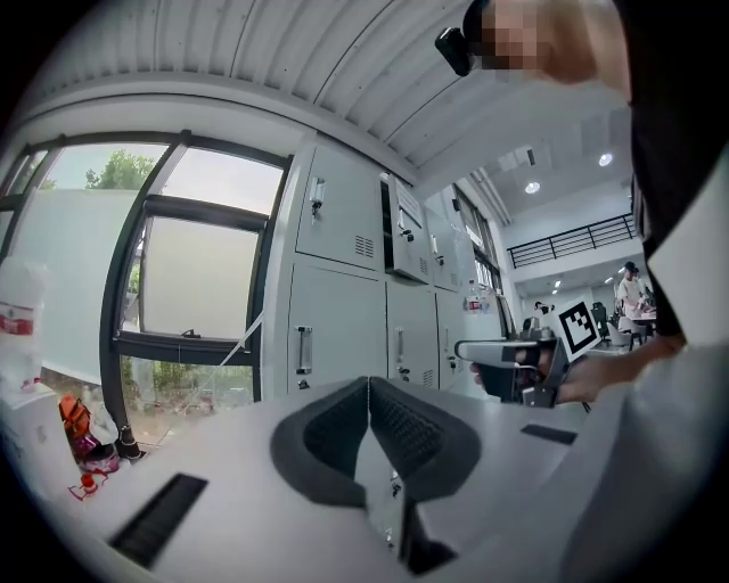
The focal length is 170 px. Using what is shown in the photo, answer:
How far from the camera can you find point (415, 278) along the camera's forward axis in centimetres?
62.9

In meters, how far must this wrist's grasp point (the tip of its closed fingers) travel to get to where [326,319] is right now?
0.324

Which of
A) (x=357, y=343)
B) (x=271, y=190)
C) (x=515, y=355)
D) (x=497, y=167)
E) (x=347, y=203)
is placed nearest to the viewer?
(x=515, y=355)

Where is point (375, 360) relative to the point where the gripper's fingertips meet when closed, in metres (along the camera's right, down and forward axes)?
(0.020, 0.146, 0.365)

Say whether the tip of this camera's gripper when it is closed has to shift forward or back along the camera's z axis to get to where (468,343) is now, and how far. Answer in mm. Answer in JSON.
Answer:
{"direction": "forward", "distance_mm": 92}

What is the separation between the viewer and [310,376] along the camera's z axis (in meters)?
0.363

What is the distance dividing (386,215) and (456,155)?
1.438 meters

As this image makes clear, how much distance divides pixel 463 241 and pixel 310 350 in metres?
1.230

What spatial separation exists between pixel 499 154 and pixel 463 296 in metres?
1.427

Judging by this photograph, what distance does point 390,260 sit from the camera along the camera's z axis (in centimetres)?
58.8

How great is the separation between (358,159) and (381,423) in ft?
5.701

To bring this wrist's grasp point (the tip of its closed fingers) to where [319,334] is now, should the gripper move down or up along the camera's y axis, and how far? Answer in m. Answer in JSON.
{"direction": "down", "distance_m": 0.049}

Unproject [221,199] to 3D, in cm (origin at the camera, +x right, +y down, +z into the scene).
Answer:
(-99.3, -63.3, 89.7)

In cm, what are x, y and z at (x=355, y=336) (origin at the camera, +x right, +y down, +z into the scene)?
(-2.6, 12.2, 45.5)

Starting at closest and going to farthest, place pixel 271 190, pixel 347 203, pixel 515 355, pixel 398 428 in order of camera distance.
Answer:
1. pixel 398 428
2. pixel 515 355
3. pixel 347 203
4. pixel 271 190

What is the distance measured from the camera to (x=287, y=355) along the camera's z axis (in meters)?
0.344

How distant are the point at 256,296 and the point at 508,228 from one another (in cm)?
792.4

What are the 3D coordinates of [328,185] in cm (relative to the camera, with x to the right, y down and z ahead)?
(-11.8, -34.0, 49.1)

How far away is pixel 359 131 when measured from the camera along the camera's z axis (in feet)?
3.945

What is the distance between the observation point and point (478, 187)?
4.109 m

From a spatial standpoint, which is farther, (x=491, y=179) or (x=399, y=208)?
(x=491, y=179)

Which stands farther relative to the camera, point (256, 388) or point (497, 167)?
point (497, 167)

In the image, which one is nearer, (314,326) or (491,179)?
(314,326)

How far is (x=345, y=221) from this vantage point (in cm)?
50.6

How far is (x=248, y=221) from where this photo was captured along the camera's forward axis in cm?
96.3

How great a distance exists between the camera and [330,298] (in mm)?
433

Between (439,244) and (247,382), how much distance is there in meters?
1.319
